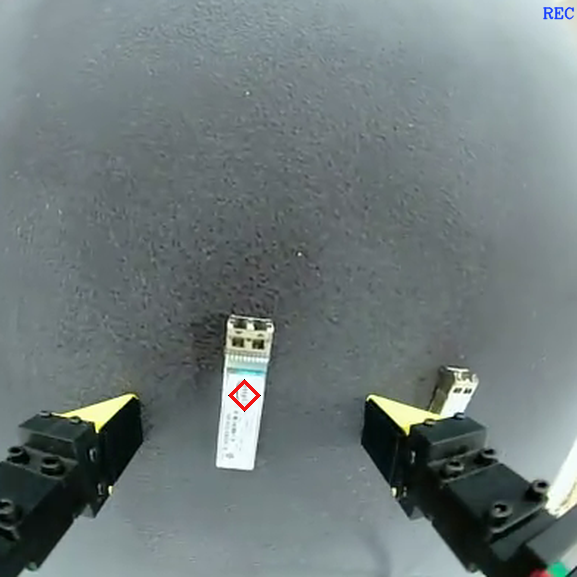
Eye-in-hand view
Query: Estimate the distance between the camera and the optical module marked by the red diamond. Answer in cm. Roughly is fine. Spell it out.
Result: Ten centimetres.
